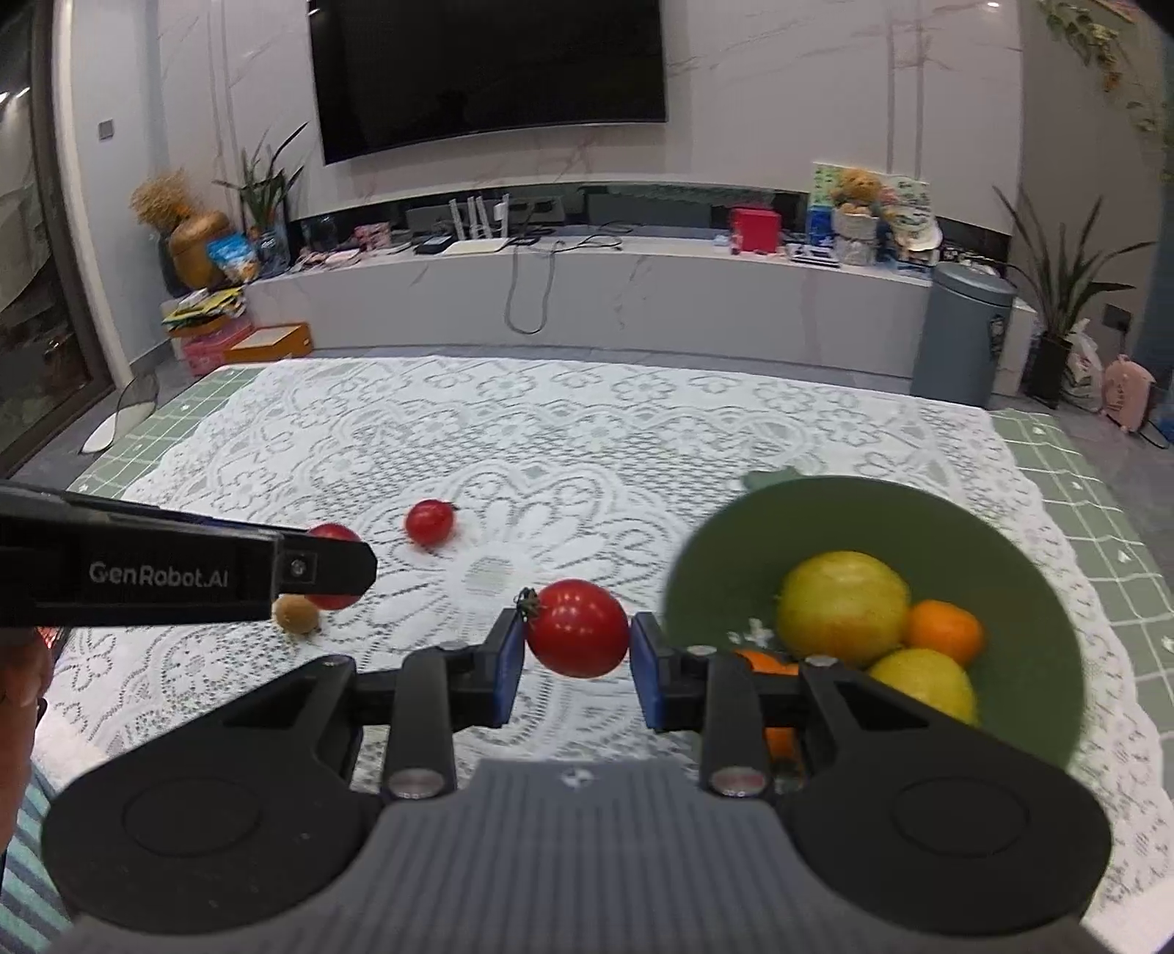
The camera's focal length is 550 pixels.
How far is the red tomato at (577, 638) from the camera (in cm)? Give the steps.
Actual size: about 2.7 cm
Edges: (577, 579), (577, 678)
Size in the image = 678 - 579 = 99 px
Distance from the camera = focal length * actual size / size in the image = 550 * 2.7 / 99 = 15.0 cm
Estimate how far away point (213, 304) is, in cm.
167.4
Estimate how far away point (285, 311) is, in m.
1.804
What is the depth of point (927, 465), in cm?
40.2
